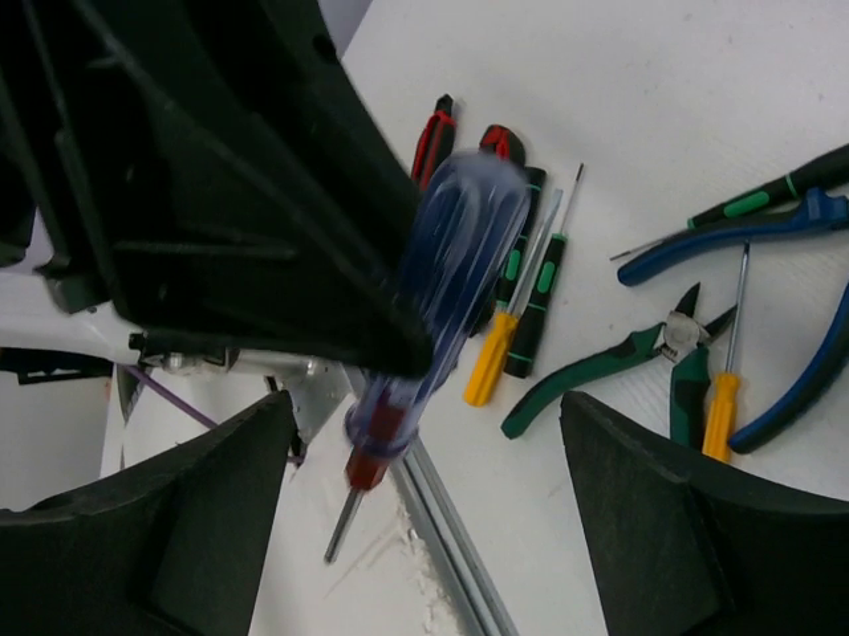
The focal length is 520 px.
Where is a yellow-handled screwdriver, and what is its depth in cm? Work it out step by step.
Position in the image: (494, 354)
Edge pixels: (473, 404), (560, 189)
Apparent size = √((560 − 473)² + (404 − 189)²) = 232 px
Physical size ≈ 15.8 cm
Depth = focal length × physical size ÷ apparent size = 520 × 15.8 ÷ 232 = 35.4 cm
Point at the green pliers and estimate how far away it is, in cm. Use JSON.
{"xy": [679, 338], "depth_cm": 26.8}
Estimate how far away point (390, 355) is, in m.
0.113
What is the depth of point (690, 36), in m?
0.301
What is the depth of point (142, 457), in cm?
86.6
